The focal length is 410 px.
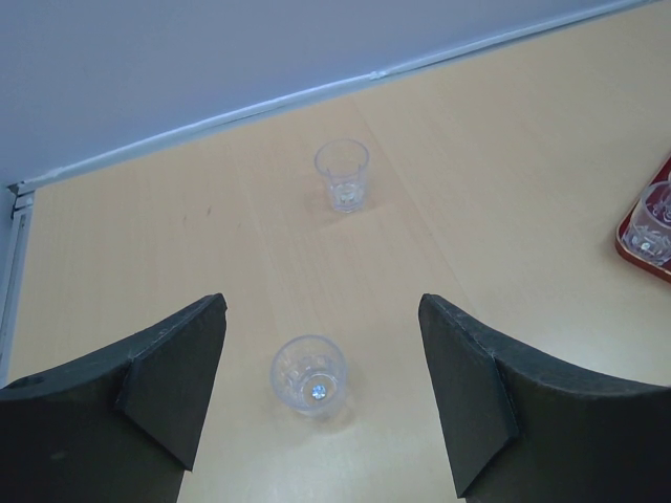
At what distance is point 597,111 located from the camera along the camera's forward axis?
568 millimetres

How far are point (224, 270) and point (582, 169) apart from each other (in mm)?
463

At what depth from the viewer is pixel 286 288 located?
1.535 feet

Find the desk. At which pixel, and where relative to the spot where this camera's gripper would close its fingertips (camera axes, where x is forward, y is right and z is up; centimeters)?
(503, 190), offset (36.1, 21.2, 10.0)

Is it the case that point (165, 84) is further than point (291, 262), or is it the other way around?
point (165, 84)

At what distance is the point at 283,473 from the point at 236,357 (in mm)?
123

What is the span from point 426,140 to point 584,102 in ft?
0.778

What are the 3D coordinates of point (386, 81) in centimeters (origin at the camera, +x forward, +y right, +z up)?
(66.2, 7.7, 28.6)

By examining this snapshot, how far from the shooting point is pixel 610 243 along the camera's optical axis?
1.482 feet

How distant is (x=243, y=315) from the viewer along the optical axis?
45.5cm

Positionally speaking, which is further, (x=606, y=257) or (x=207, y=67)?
(x=207, y=67)

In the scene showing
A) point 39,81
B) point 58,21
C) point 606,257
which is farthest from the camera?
point 39,81

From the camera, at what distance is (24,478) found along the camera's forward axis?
59 mm

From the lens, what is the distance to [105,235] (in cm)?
54.6

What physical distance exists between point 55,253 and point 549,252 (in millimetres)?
618

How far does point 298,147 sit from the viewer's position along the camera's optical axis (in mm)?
597

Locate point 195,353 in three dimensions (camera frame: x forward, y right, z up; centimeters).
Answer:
(11.9, -4.2, -2.8)

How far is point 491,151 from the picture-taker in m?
0.549
